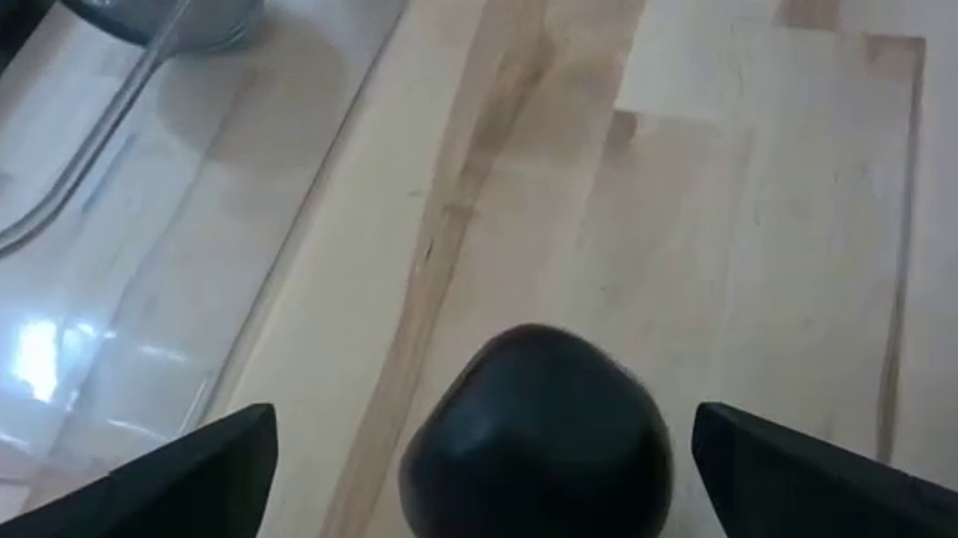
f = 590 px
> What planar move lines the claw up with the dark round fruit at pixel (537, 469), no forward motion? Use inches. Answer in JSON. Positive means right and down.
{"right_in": 0.3, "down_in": 0.2}
